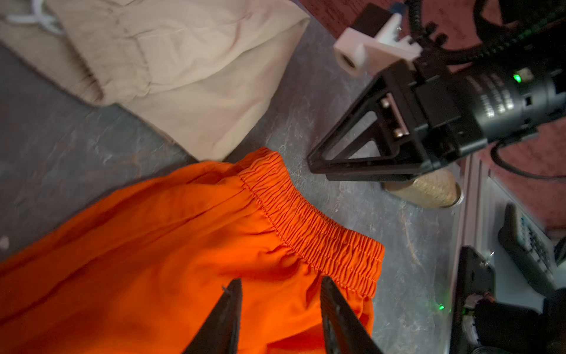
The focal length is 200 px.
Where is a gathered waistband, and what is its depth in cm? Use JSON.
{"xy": [335, 248], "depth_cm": 18.4}
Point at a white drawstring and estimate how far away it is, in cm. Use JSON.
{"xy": [46, 20], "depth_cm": 15.7}
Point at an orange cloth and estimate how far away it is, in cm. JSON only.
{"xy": [116, 284], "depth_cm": 13.5}
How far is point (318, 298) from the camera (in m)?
0.168
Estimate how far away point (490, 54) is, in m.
0.128
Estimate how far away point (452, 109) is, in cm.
11.8
